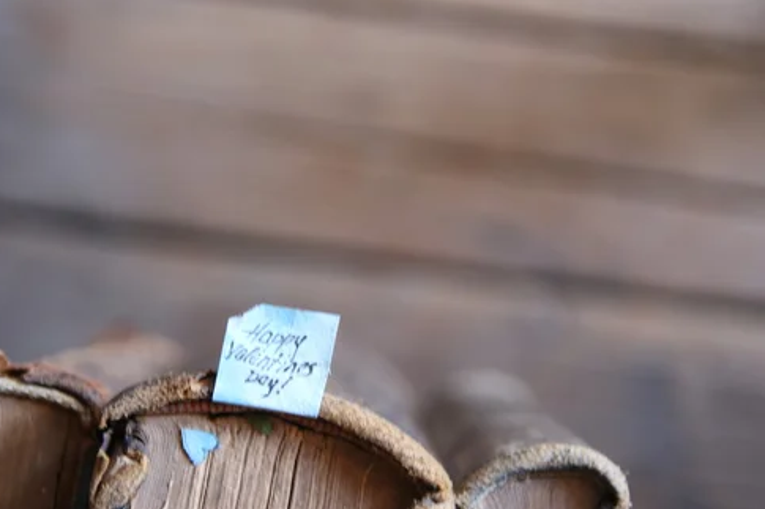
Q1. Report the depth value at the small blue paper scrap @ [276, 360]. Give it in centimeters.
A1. 22.9 centimeters

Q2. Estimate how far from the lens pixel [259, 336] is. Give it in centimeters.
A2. 23.2 centimeters

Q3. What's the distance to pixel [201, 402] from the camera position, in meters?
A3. 0.228 meters

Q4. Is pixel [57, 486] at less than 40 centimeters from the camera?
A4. yes

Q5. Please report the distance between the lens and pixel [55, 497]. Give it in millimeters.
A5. 243 millimeters

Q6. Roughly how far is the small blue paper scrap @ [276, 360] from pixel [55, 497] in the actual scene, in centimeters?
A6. 4.6 centimeters

